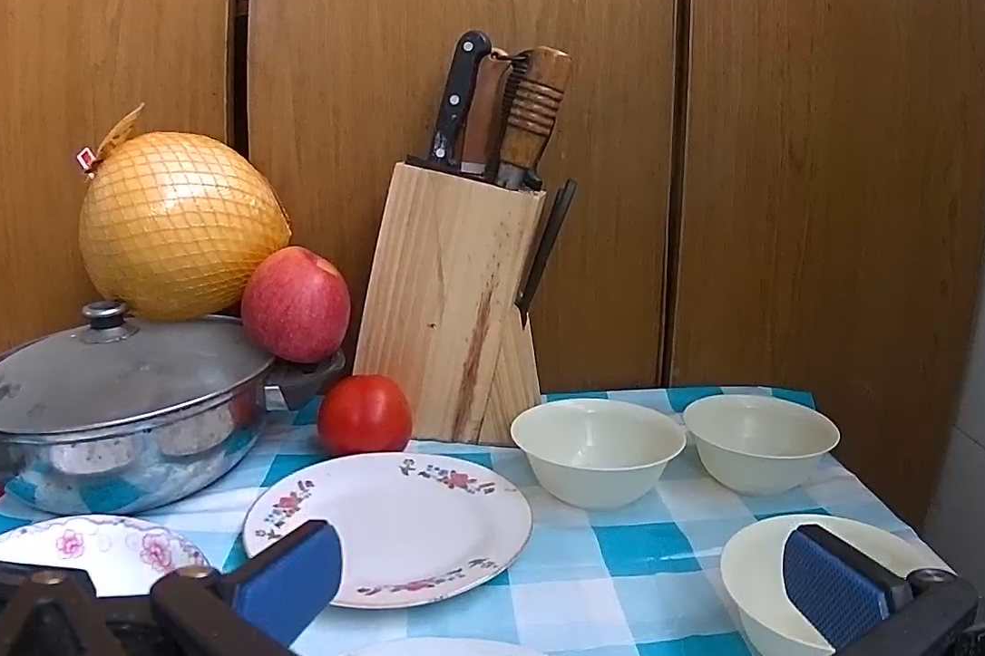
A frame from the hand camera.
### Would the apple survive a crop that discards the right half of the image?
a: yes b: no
a

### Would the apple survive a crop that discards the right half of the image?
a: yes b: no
a

